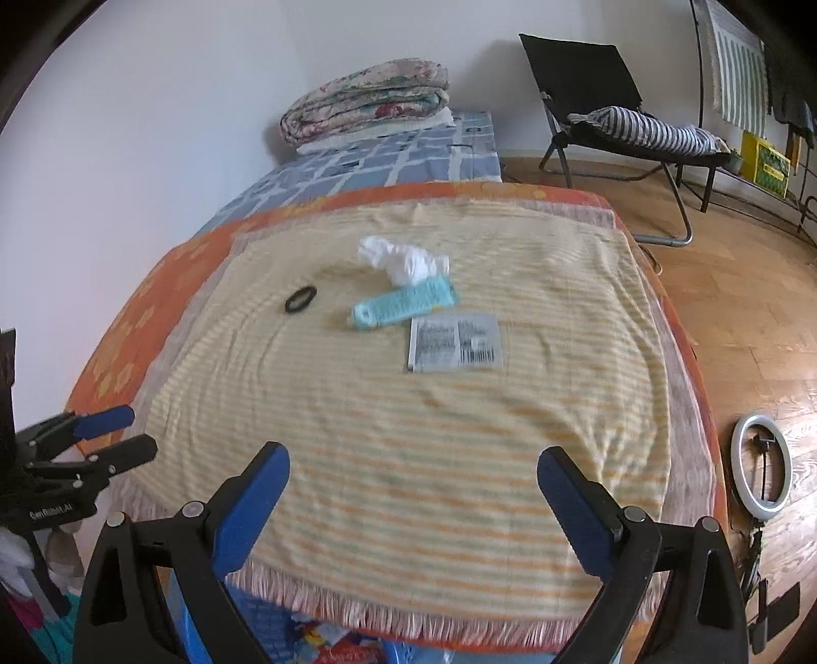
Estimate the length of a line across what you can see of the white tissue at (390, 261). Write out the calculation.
True size ≈ 8.9 cm
Opposite edges: (358, 253), (439, 275)
Size in the image = √((439 − 358)² + (275 − 253)²) = 84 px
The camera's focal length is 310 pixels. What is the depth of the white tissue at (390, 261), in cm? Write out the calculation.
Depth = focal length × true size / size in the image = 310 × 8.9 / 84 = 32.8 cm
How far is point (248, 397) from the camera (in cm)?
27.5
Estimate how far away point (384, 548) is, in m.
0.179
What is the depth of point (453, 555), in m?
0.170
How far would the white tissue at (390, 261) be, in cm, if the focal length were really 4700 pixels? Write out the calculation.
Depth = focal length × true size / size in the image = 4700 × 8.9 / 84 = 498.0 cm
